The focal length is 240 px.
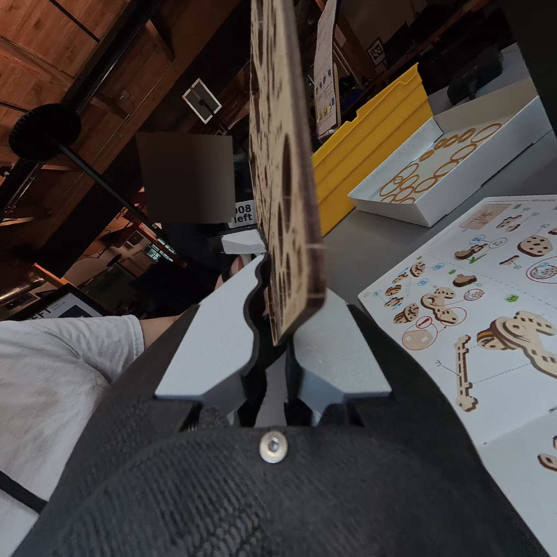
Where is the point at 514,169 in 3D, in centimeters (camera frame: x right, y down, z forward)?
(21.0, -9.7, 21.7)

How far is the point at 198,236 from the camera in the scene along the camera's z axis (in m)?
1.029

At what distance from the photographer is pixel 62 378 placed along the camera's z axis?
30.9 cm

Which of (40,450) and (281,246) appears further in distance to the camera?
(40,450)

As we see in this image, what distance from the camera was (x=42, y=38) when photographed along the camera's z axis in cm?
255.5

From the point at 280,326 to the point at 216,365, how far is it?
0.082 feet

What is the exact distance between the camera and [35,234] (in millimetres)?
4604

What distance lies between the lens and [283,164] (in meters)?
0.063

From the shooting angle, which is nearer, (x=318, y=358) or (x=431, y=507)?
(x=431, y=507)

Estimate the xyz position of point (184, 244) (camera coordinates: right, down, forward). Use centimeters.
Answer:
(-41.4, -14.8, 106.0)

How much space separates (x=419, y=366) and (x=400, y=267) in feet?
0.590

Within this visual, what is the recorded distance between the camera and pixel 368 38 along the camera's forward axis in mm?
4068

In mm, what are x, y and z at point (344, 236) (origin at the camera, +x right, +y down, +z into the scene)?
(104, -67, 382)

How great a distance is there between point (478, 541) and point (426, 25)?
2.674 meters

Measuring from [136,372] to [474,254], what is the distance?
214mm

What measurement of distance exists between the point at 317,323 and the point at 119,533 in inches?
2.63

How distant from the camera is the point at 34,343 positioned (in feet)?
1.063

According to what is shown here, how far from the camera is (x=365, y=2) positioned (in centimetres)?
395.3

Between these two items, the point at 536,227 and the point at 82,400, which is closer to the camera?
the point at 536,227

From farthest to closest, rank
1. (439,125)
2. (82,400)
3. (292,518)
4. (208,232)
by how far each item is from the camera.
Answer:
(208,232) > (439,125) > (82,400) > (292,518)

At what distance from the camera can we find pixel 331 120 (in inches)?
40.33

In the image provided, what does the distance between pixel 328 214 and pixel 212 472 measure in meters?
0.421

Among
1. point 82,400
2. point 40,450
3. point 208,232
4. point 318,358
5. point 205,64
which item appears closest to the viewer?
point 318,358
